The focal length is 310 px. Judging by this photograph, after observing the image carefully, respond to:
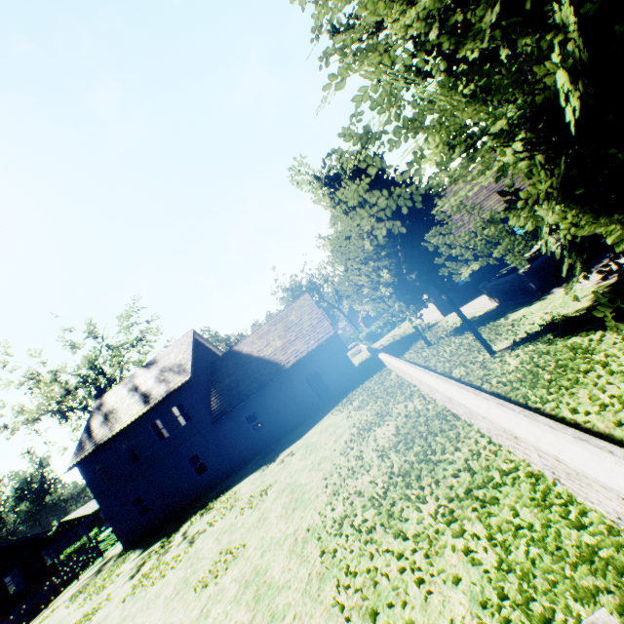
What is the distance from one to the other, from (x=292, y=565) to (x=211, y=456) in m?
17.6

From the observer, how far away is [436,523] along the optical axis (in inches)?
175

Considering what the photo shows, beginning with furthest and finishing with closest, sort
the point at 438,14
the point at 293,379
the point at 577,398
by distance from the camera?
the point at 293,379, the point at 577,398, the point at 438,14

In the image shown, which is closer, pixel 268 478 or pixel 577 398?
pixel 577 398

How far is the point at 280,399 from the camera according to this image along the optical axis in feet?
70.0

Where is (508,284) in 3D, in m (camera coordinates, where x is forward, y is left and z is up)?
(12.32, -7.76, 1.10)

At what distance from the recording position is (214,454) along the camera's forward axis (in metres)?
21.5

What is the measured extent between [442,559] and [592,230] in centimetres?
402

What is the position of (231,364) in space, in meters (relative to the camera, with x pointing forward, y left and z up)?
(25.39, 6.55, -4.24)

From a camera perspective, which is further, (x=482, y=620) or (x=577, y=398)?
(x=577, y=398)

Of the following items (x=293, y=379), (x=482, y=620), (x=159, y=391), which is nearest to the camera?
(x=482, y=620)

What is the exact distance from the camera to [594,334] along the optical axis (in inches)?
245

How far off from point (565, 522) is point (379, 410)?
807cm

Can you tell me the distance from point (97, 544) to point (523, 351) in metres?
35.5

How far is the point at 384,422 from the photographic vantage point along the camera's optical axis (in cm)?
983

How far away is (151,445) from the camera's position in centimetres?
2200

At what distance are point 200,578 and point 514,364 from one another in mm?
9848

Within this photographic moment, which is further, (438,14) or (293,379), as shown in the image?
(293,379)

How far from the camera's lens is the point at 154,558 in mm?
13875

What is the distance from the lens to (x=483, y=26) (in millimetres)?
2117

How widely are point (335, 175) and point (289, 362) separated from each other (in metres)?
14.4

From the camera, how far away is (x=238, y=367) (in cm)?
2455

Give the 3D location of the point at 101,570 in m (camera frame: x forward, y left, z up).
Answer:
(20.31, 13.68, -16.85)
